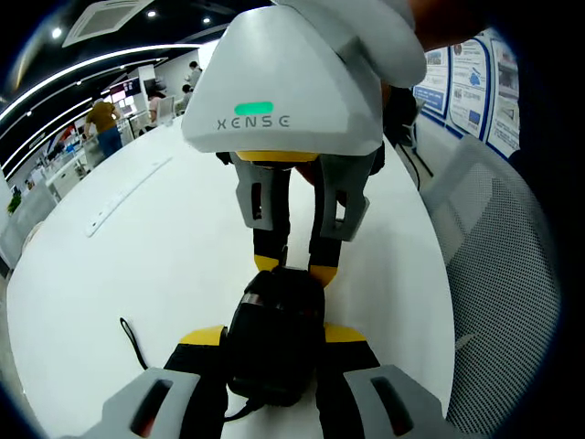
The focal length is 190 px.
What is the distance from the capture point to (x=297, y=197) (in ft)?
0.903

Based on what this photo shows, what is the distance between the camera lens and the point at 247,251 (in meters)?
0.211

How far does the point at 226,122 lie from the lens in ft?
0.142

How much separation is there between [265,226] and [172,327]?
13.4cm

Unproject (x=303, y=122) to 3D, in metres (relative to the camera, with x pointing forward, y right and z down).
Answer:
(0.040, 0.005, -0.026)

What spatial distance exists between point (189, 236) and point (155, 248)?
5.2 cm

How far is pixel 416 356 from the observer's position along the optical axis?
0.117 m

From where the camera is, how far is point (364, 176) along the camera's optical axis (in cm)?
9.9

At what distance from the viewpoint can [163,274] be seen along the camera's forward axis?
19.2cm

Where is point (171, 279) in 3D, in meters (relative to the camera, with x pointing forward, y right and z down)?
(0.188, -0.122, 0.053)

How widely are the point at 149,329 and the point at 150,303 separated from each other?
31 millimetres

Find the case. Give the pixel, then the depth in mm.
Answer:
(275, 339), 74 mm

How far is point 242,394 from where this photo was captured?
0.225ft

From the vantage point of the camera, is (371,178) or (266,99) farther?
(371,178)

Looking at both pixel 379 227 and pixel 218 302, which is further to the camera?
pixel 379 227

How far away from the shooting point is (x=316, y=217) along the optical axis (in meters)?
0.125

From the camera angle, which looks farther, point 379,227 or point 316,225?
point 379,227

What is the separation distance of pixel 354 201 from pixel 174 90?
6.036 meters
